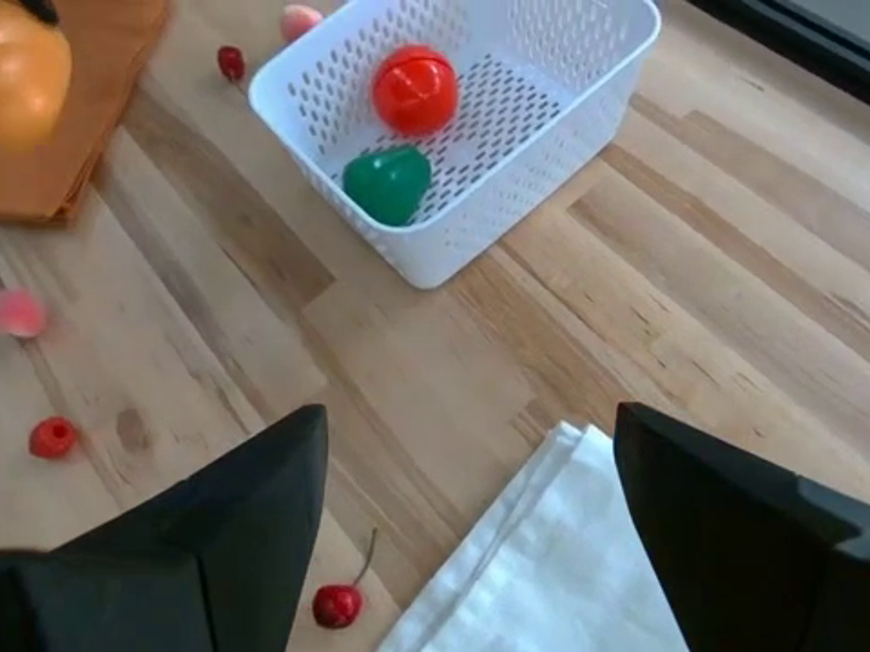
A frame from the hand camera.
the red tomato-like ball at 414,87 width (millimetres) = 53
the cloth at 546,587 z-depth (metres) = 0.277
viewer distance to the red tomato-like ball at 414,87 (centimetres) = 36.2
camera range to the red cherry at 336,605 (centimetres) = 28.5
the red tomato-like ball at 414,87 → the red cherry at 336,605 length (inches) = 11.6
